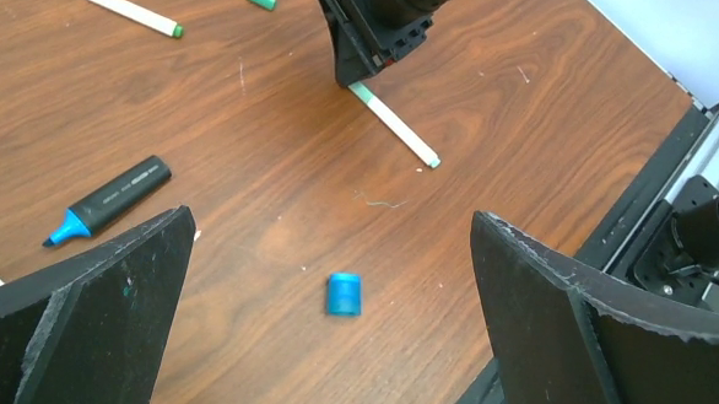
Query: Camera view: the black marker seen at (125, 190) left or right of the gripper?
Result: left
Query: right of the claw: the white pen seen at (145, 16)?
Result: no
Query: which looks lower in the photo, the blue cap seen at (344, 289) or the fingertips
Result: the blue cap seen at (344, 289)
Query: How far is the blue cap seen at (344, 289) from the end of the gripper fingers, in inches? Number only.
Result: 9.5
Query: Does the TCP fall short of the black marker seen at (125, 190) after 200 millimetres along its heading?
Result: no
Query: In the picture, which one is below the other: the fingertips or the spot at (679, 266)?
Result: the spot at (679, 266)
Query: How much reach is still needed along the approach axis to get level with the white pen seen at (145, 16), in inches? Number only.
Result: 12.2
